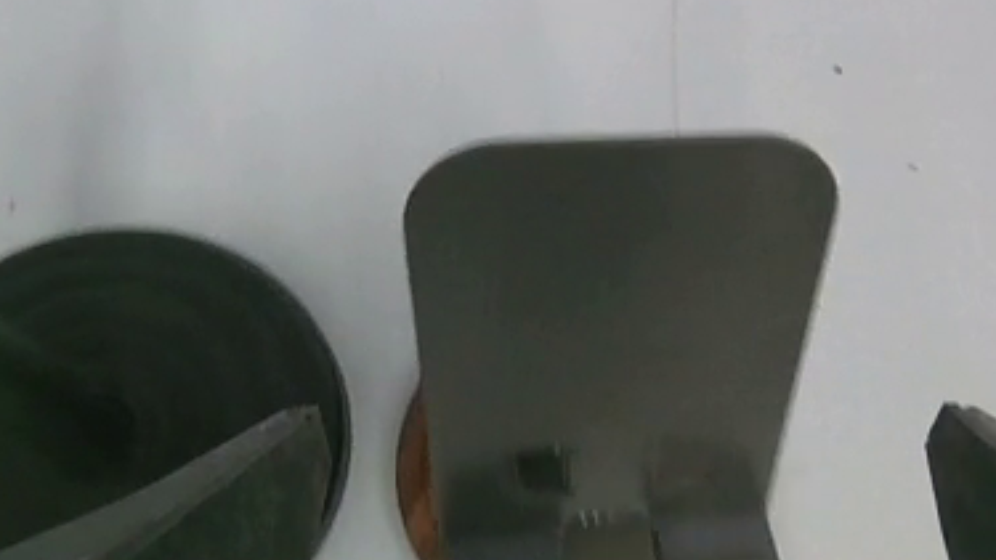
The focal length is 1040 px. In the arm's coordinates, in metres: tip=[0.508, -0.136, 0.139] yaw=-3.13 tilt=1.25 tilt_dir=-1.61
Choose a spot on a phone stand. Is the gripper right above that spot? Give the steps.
Phone stand: at (617, 301)
Where the gripper would land: (589, 481)
Error right in the picture ≈ 0.000 m
Error up in the picture ≈ 0.022 m
Picture right, in the arm's axes = (cos(yaw), sin(yaw)) = (cos(-3.13), sin(-3.13)) = (-1.000, -0.012)
Picture up, in the arm's axes = (-sin(yaw), cos(yaw)) = (0.012, -1.000)
Move = error right × picture right + error up × picture up = 0.000 × (-1.000, -0.012) + 0.022 × (0.012, -1.000) = (0.000, -0.022) m
New position = tip + move = (0.508, -0.136) + (0.000, -0.022) = (0.508, -0.158) m
Distance to move = √(0.000² + (-0.022)²) = 0.022 m
Lined up (within 0.02 m)? 0.022 ≥ 0.02, so no
